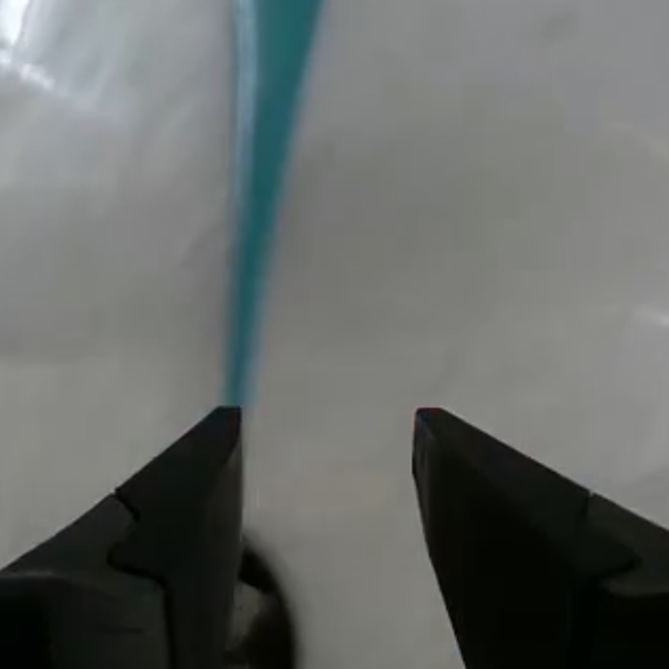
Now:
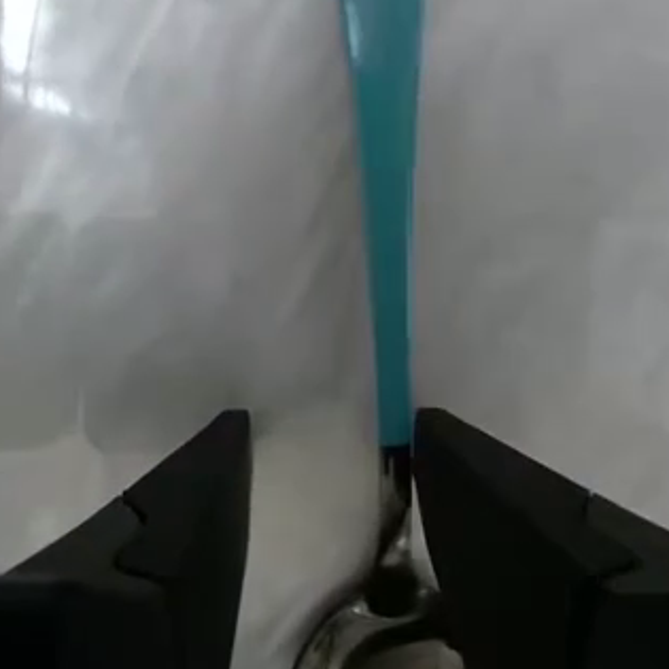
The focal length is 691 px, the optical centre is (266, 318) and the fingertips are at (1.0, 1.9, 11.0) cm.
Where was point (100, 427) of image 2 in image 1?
[21, 360]
